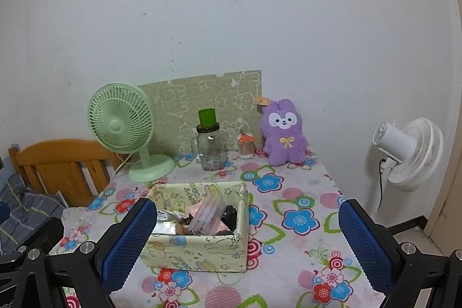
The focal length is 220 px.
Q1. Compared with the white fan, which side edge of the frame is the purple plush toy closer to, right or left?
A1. Left

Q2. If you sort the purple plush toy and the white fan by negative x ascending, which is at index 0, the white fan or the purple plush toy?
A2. The white fan

